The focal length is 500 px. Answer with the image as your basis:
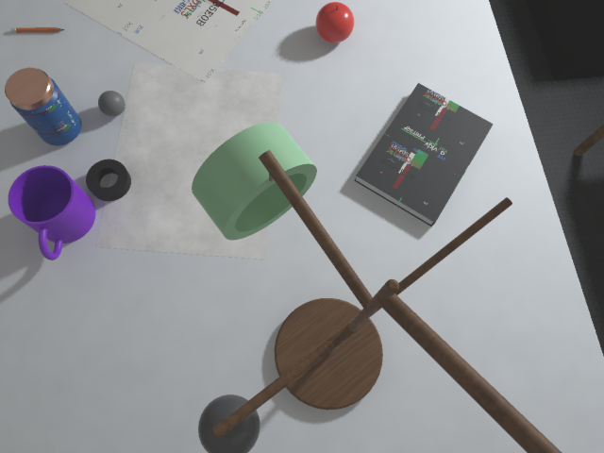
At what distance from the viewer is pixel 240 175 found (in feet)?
1.28

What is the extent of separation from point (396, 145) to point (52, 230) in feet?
1.68

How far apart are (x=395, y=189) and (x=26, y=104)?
0.53m

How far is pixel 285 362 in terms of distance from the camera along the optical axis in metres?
0.67

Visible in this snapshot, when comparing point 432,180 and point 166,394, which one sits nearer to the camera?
point 166,394

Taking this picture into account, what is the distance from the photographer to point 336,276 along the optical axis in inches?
28.62

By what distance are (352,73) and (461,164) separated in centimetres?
23.9

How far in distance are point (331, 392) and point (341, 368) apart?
0.108 ft

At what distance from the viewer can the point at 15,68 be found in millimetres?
821

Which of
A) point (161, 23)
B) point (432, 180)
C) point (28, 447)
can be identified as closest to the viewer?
point (28, 447)

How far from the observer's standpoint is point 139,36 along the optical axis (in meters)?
0.85

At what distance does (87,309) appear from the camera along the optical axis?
2.288 feet

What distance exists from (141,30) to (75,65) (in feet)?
0.40

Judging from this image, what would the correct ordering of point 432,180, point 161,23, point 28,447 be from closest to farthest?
point 28,447, point 432,180, point 161,23

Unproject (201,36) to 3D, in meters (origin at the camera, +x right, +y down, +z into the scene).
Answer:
(-0.171, -0.324, 0.856)

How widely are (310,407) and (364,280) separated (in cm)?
19.0

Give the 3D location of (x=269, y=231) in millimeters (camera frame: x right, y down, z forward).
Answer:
(-48, 8, 746)

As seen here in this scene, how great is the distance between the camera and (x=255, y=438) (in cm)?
45.2

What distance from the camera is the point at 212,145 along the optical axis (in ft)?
2.59

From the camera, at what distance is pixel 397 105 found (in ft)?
2.71

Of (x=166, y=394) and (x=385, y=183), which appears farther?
(x=385, y=183)

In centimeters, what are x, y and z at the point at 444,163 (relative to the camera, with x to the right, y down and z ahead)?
(22.0, -9.7, 77.3)
